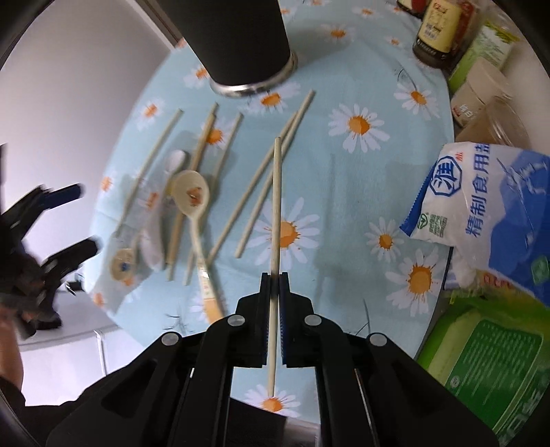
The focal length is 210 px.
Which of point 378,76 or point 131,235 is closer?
point 378,76

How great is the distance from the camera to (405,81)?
0.175 metres

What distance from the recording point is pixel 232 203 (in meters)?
0.201

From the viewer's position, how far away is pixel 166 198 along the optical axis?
210mm

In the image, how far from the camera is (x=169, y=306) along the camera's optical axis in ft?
0.672

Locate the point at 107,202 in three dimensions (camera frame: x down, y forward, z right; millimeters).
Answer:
(-39, 248, -251)

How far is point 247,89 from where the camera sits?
20.8 centimetres

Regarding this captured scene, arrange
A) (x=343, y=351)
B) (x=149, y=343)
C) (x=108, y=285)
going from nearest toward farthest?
(x=343, y=351) < (x=149, y=343) < (x=108, y=285)

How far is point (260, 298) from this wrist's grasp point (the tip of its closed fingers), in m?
0.034

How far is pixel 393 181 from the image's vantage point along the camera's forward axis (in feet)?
0.561

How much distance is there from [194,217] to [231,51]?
0.174m

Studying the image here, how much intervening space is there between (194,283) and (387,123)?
261 millimetres

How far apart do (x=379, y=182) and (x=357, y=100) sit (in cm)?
9.8

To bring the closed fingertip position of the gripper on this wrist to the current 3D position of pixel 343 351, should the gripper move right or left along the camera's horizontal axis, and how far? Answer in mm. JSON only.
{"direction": "right", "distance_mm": 23}

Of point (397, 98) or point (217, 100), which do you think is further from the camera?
point (217, 100)

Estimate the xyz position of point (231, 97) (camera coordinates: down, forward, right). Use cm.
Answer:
(-15.9, 21.8, -5.0)

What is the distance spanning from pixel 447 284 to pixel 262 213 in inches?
7.68

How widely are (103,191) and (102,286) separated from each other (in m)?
0.150

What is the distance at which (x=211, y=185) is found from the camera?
0.684ft

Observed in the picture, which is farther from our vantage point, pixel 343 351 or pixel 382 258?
pixel 382 258

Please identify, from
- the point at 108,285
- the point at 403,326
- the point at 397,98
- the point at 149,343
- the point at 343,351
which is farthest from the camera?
the point at 108,285

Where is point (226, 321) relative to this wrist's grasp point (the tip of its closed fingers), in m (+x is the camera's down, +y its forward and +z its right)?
(0.001, -0.050, -0.020)

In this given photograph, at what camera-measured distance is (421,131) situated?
0.167m

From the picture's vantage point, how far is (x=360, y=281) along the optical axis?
169mm

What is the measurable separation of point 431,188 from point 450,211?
0.029 metres

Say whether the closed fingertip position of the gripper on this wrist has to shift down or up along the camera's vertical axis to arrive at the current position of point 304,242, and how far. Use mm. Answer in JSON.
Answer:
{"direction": "up", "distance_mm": 24}

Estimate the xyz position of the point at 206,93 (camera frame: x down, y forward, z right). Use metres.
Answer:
(-0.179, 0.229, -0.088)
